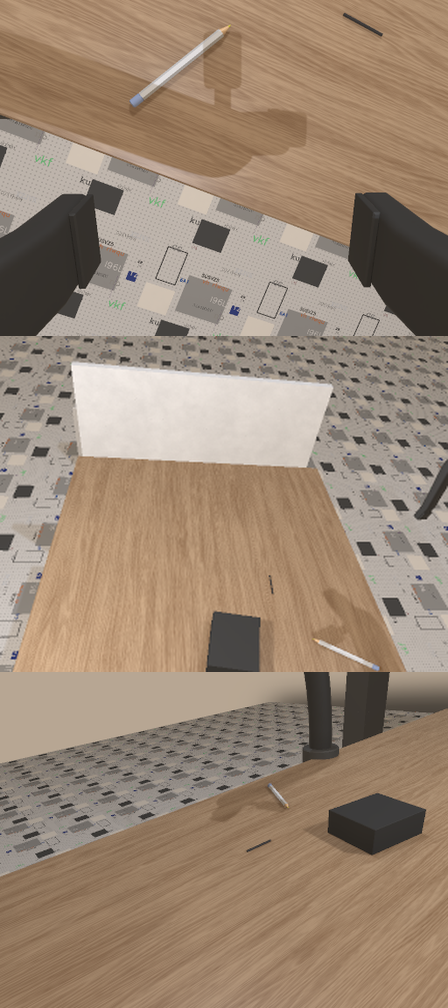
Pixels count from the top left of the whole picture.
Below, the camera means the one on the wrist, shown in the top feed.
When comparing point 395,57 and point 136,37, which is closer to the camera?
point 136,37

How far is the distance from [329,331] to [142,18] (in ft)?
3.769

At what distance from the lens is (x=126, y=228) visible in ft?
3.545

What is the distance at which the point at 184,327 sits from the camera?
3.726 feet

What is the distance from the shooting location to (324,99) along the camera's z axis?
38.4 centimetres

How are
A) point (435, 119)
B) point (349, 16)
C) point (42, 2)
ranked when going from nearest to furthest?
point (42, 2) < point (349, 16) < point (435, 119)

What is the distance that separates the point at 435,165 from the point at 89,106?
0.368 meters

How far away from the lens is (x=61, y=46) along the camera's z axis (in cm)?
35.0

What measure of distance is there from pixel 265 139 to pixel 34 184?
873 millimetres

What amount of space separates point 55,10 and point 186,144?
0.571ft

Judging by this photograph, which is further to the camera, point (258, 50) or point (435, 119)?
point (435, 119)

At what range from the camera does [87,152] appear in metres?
1.043

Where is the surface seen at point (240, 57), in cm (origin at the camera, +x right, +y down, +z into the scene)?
(1.7, -11.0, 37.0)

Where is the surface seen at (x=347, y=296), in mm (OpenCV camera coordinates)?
(391, 408, 1184)

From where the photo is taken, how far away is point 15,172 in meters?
1.028

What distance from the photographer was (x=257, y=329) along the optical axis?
3.816ft

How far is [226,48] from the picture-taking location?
0.367 metres

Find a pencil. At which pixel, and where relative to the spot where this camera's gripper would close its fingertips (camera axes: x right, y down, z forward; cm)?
(178, 67), offset (-4.3, -11.6, 23.8)
